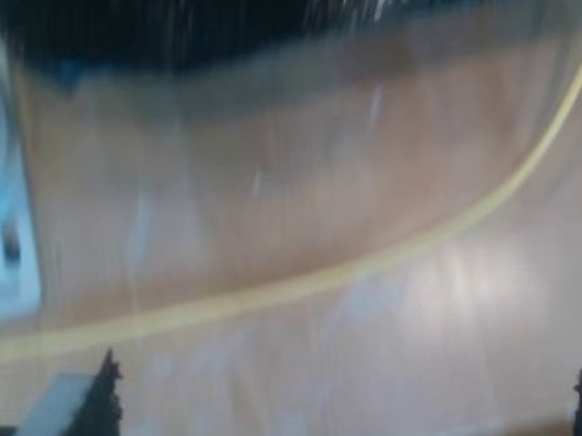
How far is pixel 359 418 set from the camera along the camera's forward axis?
0.403m

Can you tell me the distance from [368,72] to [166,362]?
0.182 meters

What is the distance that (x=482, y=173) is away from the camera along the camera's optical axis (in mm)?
405

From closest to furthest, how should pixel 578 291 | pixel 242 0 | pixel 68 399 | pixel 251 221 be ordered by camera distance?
pixel 68 399, pixel 242 0, pixel 578 291, pixel 251 221

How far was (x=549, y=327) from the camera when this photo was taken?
39.4 centimetres

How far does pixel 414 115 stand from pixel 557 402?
159 mm

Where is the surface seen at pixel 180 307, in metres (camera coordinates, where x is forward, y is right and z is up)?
(0.425, -0.057, -0.046)

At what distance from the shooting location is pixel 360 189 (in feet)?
1.356

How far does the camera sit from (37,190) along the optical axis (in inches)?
17.22

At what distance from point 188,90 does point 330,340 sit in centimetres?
15.1

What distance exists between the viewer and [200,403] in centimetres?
41.7

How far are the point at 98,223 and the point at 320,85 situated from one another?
0.451 feet

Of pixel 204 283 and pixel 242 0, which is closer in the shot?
pixel 242 0

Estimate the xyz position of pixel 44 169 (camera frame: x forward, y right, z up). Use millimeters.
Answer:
(438, -130, 26)

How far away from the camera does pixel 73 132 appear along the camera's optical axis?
439 mm

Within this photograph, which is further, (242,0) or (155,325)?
(155,325)

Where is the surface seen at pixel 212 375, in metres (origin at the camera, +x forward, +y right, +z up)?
(0.418, -0.040, -0.080)

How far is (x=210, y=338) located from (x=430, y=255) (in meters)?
0.120

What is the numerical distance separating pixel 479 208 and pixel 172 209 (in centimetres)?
16.0

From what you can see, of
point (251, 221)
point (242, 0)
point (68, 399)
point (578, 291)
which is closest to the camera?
point (68, 399)

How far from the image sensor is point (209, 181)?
42.7 cm

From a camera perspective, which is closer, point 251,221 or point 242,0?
point 242,0

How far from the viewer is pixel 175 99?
43.3 cm
